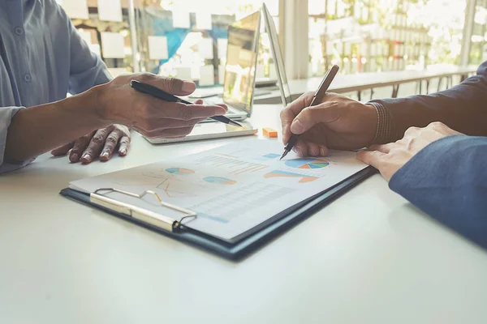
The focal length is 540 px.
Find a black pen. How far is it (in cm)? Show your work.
Pixel: (174, 99)
Edges: (130, 82), (241, 126)
Size in pixels = sqrt((241 - 130)^2 + (126 - 82)^2) = 119 px
Real size: about 14.3 cm
Depth = focal length * real size / size in pixels = 540 * 14.3 / 119 = 64.9 cm
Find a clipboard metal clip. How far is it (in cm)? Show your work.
Pixel: (141, 211)
Edges: (90, 194), (196, 217)
Size in pixels = sqrt((196 - 90)^2 + (217 - 194)^2) = 108 px
Real size: about 10.2 cm
Depth = focal length * real size / size in pixels = 540 * 10.2 / 108 = 51.0 cm
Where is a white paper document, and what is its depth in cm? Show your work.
Pixel: (228, 185)
Edges: (72, 187), (364, 165)
Size in pixels = sqrt((364 - 72)^2 + (187 - 165)^2) = 293 px
Real size: about 32.1 cm
Depth = focal length * real size / size in pixels = 540 * 32.1 / 293 = 59.2 cm
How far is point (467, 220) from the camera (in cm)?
47.0
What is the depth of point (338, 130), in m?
0.73
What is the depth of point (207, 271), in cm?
43.4
